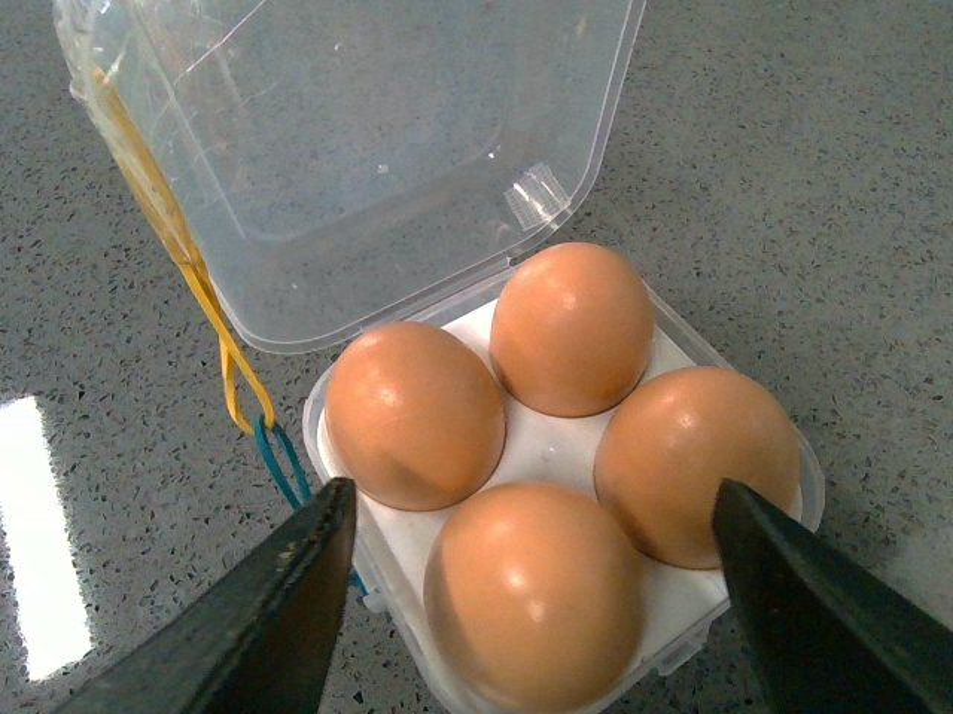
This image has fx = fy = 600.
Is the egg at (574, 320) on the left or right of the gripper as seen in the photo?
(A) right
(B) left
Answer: (A) right
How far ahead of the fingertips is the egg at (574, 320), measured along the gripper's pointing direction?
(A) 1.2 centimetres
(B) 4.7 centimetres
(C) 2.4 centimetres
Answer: (B) 4.7 centimetres
